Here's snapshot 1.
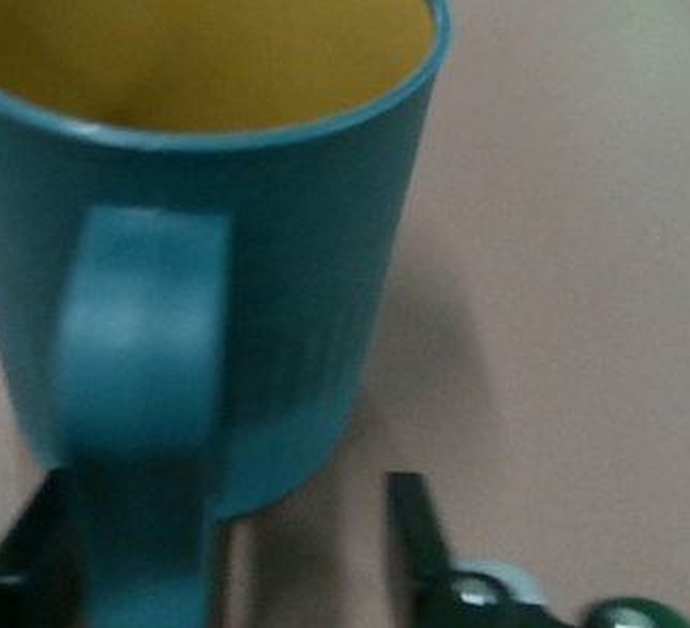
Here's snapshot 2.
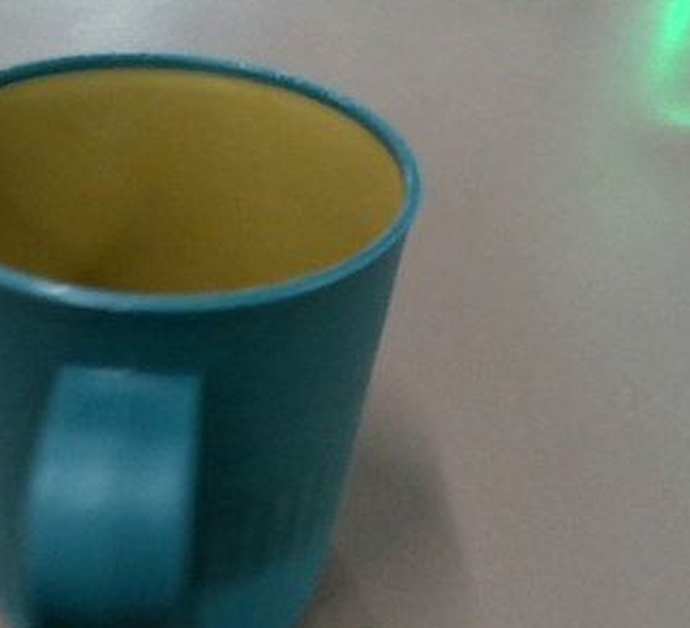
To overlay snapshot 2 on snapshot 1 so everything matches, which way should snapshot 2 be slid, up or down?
Up
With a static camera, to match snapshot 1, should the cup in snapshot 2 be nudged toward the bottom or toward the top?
Toward the top
